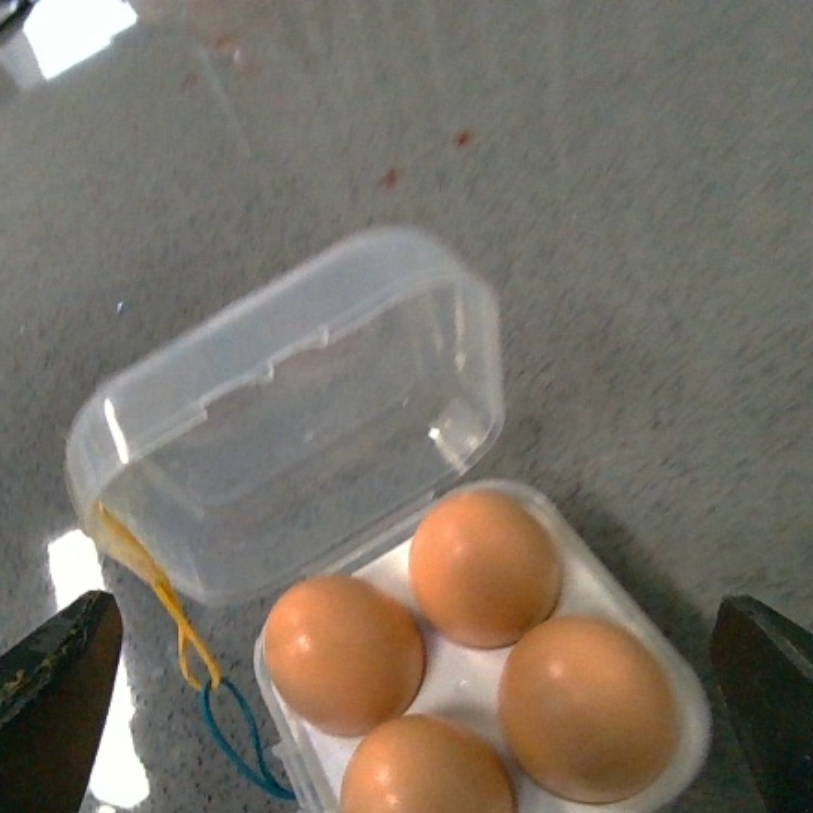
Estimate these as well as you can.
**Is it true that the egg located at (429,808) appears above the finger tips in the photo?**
no

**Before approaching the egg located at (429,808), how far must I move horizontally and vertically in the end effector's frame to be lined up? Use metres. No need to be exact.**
0.01 to the right / 0.08 down

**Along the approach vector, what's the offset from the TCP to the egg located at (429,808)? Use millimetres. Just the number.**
24

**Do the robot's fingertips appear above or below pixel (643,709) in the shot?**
above

